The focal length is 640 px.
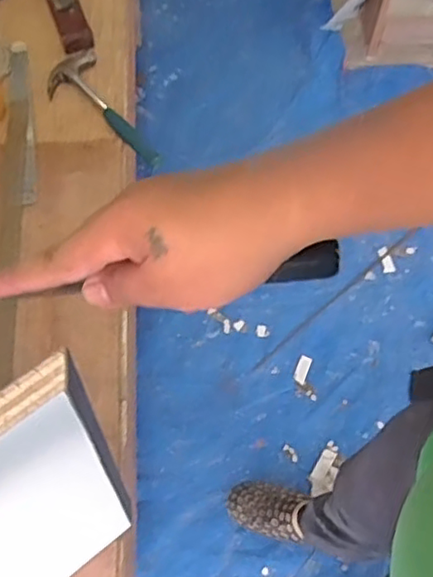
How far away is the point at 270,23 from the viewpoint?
6.274 ft

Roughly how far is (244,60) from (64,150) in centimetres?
107.3

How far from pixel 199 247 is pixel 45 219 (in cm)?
60.7

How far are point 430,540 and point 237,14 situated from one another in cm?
189.5

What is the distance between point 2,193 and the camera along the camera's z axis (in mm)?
870

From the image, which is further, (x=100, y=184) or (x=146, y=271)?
(x=100, y=184)

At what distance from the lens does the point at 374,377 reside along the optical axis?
140.0 cm

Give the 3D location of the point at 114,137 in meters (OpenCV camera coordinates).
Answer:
(-0.148, -0.215, 0.924)

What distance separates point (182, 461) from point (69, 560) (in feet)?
2.22

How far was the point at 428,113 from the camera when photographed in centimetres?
30.0

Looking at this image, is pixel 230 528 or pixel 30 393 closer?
pixel 30 393

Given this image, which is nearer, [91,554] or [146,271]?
[146,271]

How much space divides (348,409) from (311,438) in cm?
10.6

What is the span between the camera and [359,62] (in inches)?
75.26

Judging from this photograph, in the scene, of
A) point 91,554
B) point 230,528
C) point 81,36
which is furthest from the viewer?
point 230,528

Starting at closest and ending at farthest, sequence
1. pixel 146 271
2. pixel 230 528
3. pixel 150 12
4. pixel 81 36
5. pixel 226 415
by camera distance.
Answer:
pixel 146 271 → pixel 81 36 → pixel 230 528 → pixel 226 415 → pixel 150 12

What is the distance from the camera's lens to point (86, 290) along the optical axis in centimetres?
34.5

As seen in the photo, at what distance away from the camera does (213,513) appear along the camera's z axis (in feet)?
4.08

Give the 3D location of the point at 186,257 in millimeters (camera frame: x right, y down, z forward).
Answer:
(-14, -14, 295)

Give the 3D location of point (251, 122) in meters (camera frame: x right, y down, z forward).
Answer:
(0.089, -0.443, 1.772)

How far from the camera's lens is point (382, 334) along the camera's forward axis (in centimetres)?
144.2

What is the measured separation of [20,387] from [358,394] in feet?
3.81

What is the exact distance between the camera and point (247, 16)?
1.94 meters
